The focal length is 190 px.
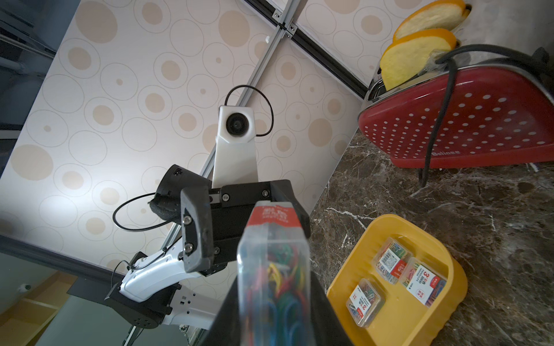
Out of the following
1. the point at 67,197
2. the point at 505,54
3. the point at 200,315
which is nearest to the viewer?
the point at 505,54

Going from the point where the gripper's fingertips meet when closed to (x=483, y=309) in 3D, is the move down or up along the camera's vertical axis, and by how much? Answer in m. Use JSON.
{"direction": "down", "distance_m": 0.125}

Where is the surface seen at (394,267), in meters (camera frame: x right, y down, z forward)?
(0.221, 0.167, 0.362)

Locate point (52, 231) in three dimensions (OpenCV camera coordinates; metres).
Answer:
(-0.738, 0.182, 0.636)

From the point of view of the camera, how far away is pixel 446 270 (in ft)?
1.026

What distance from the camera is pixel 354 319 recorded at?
386 millimetres

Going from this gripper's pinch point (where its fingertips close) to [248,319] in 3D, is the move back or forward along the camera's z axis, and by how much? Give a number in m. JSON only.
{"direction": "back", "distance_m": 0.031}

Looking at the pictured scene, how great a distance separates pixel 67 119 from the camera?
59.1 centimetres

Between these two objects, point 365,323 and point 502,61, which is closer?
point 502,61

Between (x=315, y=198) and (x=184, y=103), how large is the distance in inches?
23.60

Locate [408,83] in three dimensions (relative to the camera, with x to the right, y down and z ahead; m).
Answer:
(0.203, -0.127, 0.296)

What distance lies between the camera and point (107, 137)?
62.1 cm

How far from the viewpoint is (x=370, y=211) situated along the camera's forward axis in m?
0.507

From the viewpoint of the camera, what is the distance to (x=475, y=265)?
0.289m

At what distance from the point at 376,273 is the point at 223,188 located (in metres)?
0.394

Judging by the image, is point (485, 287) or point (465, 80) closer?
point (465, 80)

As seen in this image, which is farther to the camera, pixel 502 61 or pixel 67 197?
pixel 67 197

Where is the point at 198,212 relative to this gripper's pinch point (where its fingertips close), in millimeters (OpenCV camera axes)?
(-55, -24, 39)

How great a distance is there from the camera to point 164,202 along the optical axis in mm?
240

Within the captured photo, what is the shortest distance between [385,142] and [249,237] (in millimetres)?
427

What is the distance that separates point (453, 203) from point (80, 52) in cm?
99.9

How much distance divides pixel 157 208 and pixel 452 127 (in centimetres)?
43.1

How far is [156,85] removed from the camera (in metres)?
0.624

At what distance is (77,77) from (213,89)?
0.388 m

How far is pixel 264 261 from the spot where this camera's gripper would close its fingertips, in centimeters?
3.7

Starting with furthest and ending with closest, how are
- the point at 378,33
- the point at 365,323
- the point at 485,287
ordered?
1. the point at 378,33
2. the point at 365,323
3. the point at 485,287

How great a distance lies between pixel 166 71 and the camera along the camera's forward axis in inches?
24.53
